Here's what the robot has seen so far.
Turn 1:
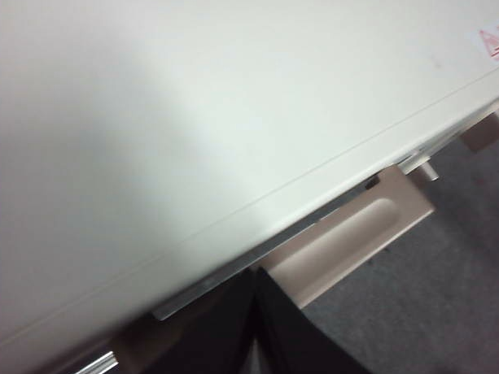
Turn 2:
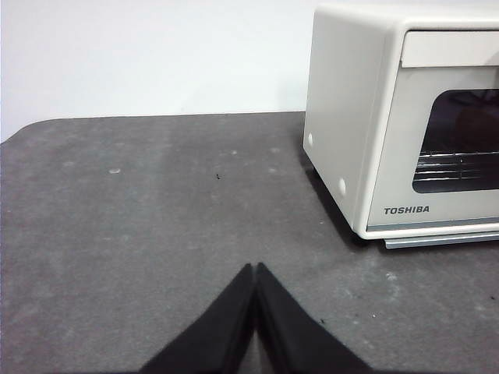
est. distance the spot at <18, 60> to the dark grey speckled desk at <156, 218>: 50 centimeters
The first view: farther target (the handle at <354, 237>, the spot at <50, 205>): the handle at <354, 237>
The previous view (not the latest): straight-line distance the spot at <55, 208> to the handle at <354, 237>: 10 centimeters
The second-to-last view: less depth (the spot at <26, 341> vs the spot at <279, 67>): the spot at <26, 341>
